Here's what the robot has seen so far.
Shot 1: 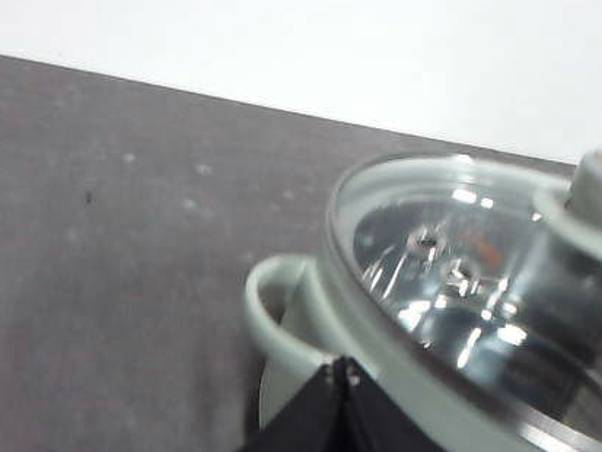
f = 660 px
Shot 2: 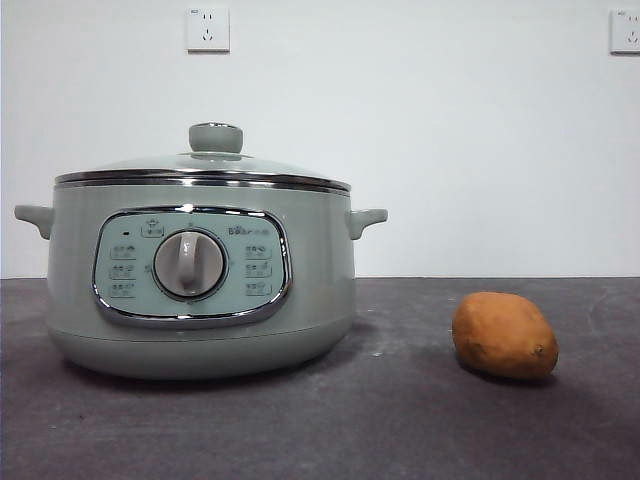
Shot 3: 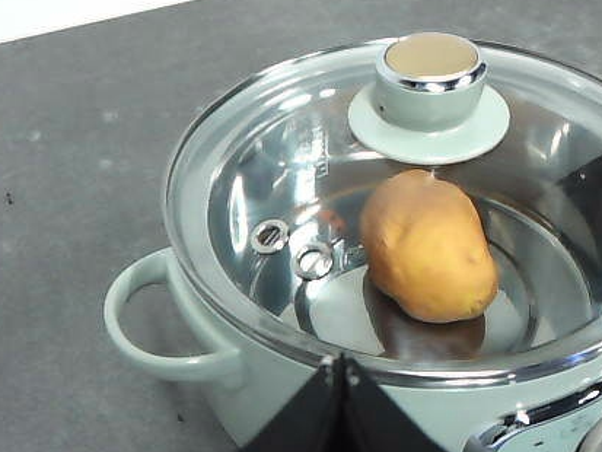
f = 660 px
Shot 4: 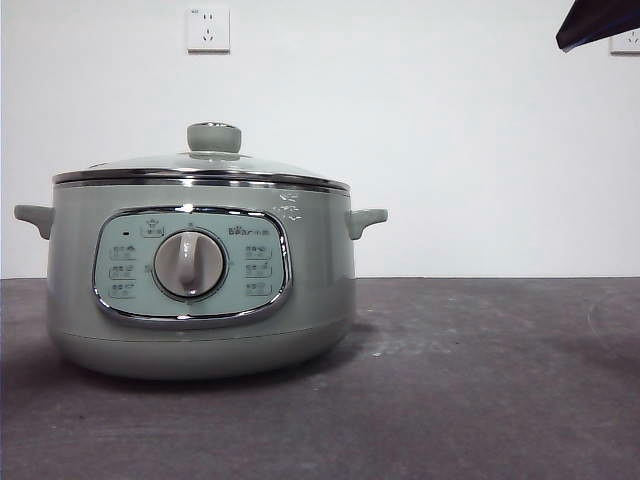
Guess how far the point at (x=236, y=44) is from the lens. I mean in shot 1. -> 762 mm
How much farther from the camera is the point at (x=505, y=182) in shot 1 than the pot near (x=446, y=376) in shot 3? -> 167 mm
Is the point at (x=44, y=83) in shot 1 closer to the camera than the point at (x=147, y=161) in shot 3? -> no
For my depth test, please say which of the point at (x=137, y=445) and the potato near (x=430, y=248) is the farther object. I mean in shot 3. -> the point at (x=137, y=445)
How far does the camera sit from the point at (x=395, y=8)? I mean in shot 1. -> 771 mm
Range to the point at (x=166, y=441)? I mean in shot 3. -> 372 mm
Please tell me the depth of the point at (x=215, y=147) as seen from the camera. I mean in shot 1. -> 661 mm
